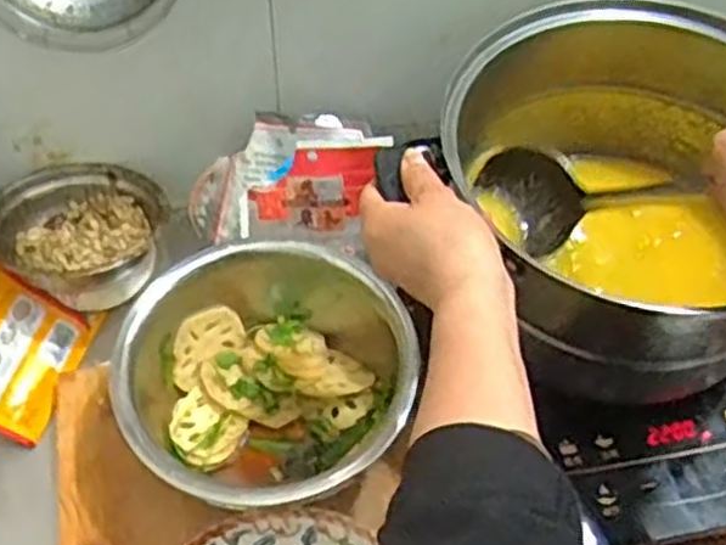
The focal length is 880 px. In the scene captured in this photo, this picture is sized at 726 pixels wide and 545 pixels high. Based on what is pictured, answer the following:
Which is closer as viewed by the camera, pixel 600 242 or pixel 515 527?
pixel 515 527

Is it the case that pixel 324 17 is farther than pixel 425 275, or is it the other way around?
pixel 324 17

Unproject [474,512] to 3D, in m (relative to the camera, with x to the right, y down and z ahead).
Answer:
(0.039, 0.084, 0.308)

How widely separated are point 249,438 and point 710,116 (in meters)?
0.46

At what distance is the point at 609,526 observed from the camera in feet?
2.03

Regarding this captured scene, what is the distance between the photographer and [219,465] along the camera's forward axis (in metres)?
0.67

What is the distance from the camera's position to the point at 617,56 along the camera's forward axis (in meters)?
0.71

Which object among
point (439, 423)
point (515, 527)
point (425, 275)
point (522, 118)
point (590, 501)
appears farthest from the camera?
point (522, 118)

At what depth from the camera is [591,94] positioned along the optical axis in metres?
0.73

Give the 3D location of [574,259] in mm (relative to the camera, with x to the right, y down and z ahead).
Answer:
(179, -11, 744)

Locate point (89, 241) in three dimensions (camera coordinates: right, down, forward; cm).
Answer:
(-23.4, -2.6, 76.1)

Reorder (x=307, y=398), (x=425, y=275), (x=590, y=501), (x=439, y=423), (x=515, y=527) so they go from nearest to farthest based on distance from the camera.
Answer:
(x=515, y=527), (x=439, y=423), (x=425, y=275), (x=590, y=501), (x=307, y=398)

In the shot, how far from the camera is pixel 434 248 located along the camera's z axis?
1.525 feet

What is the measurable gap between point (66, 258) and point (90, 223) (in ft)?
0.14

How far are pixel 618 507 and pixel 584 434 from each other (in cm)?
6.3

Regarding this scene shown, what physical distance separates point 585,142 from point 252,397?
14.44 inches

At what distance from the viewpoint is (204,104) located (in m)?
0.81

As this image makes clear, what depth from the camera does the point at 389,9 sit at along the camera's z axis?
0.75m

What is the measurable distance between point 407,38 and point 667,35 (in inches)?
8.52

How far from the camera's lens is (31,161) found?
770 millimetres

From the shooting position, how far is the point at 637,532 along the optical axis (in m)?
0.62

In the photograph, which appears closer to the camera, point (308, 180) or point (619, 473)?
point (619, 473)

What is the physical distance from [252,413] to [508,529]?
1.325 feet
